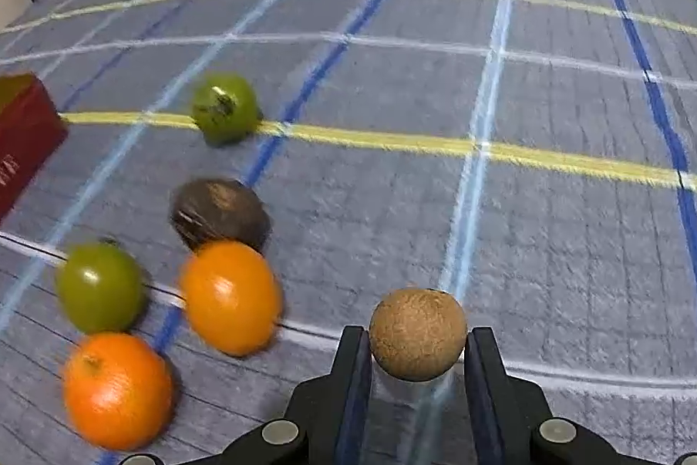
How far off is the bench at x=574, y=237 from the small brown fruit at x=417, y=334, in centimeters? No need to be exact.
It's about 11 cm.
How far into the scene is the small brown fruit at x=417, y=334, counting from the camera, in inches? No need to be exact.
4 in or so.
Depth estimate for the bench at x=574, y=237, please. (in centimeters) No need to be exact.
The camera is 19 cm from the bench at x=574, y=237.
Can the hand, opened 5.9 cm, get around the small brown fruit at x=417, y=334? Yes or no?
yes
